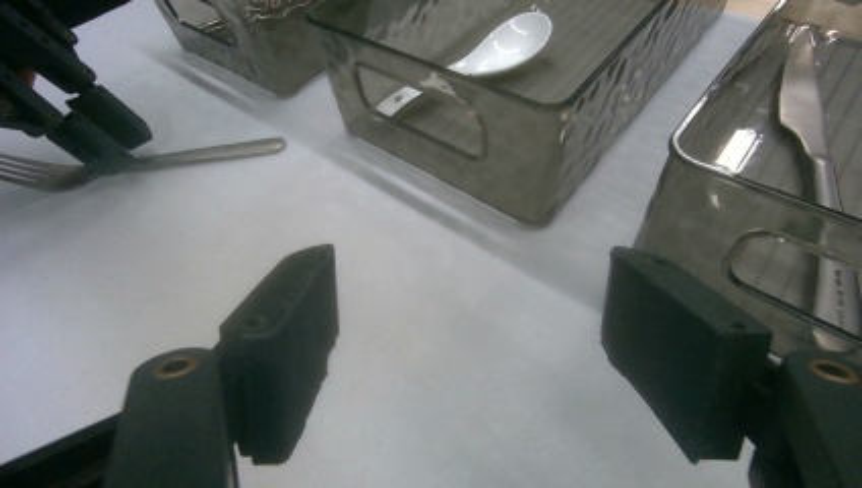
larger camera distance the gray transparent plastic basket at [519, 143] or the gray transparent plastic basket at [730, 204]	the gray transparent plastic basket at [519, 143]
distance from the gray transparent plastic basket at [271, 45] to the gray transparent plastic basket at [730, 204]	27.6 cm
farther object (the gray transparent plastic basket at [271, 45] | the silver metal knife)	the gray transparent plastic basket
